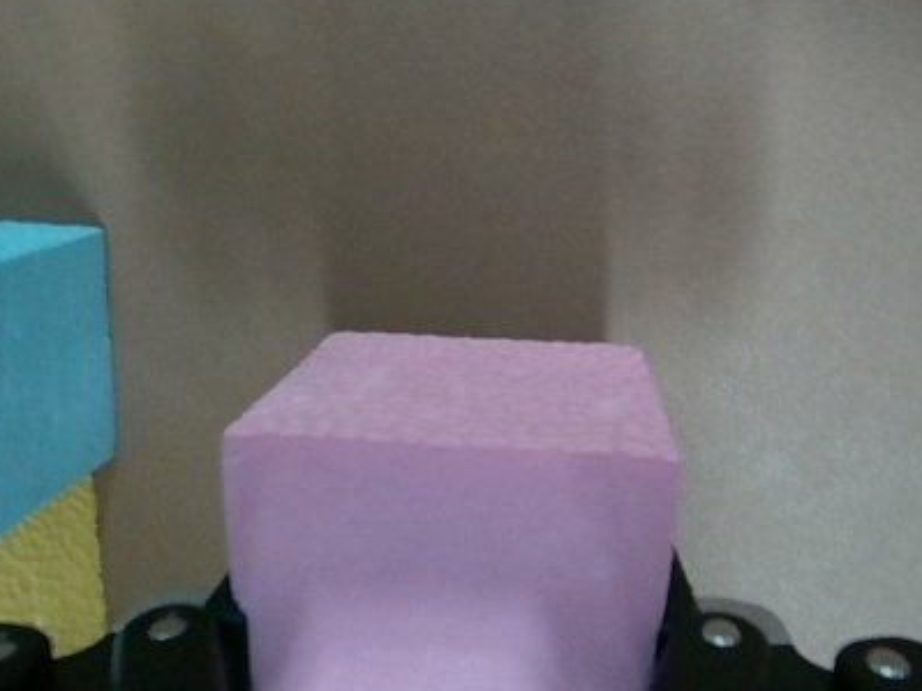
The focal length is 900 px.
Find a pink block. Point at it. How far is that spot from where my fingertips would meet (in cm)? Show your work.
Where the fingertips would meet: at (470, 577), depth: about 16.4 cm
Pink block: at (451, 507), depth: about 11.2 cm
Forward = object depth - fingertip depth = 11.2 - 16.4 = -5.2 cm
Right of the fingertips: about 0.1 cm
Down from the fingertips: about -2.9 cm
Distance = sqrt(forward^2 + right^2 + down^2) = sqrt((-5.2)^2 + 0.1^2 + (-2.9)^2) = 6.0 cm
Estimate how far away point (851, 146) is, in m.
0.197
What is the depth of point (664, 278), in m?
0.207
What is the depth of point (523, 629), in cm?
11.4
